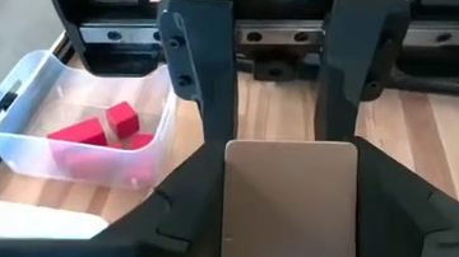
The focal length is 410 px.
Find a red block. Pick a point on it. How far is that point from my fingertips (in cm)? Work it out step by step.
Where the fingertips would meet: pixel (284, 161), depth: about 11.0 cm
Red block: pixel (123, 117), depth: about 49.7 cm
Ahead = object depth - fingertip depth = 49.7 - 11.0 = 38.7 cm
Right of the fingertips: about -15.8 cm
Down from the fingertips: about 1.5 cm
Straight-line distance = sqrt(ahead^2 + right^2 + down^2) = sqrt(38.7^2 + (-15.8)^2 + 1.5^2) = 41.8 cm
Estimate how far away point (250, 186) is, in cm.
9.0
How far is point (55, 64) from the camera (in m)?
0.540
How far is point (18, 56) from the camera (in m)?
2.011
